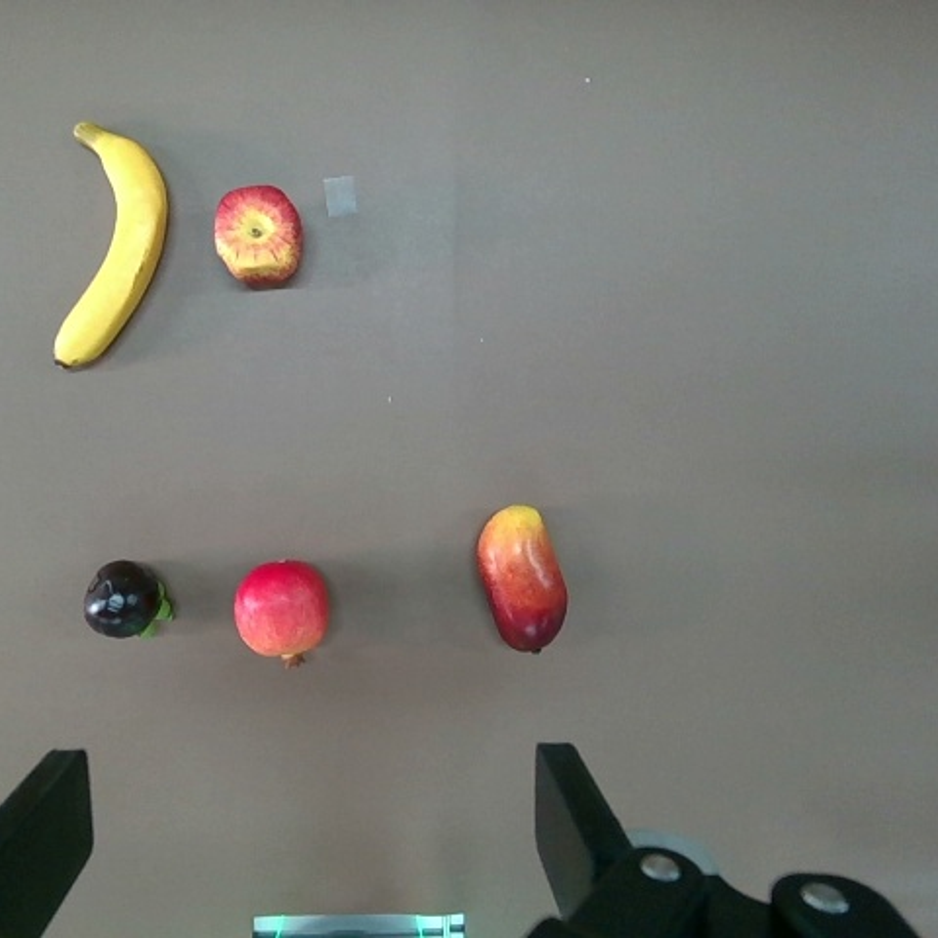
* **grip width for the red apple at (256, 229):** 6.5cm.
